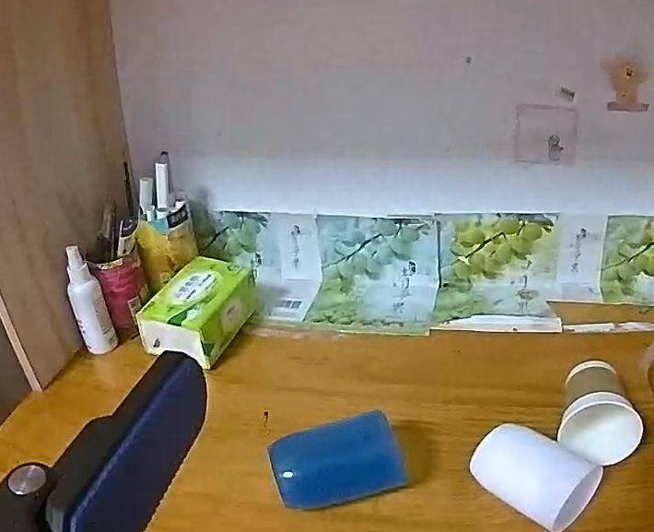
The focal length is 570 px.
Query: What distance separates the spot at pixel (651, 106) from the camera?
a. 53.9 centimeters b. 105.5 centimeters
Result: a
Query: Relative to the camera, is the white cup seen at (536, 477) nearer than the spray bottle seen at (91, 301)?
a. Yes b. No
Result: a
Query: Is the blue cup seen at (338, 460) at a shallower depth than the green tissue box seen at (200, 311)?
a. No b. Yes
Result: b
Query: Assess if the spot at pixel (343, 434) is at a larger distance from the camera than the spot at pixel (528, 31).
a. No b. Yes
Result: a
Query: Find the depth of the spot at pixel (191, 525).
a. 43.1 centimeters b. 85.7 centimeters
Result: a
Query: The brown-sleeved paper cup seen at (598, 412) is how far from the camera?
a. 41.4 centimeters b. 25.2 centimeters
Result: a
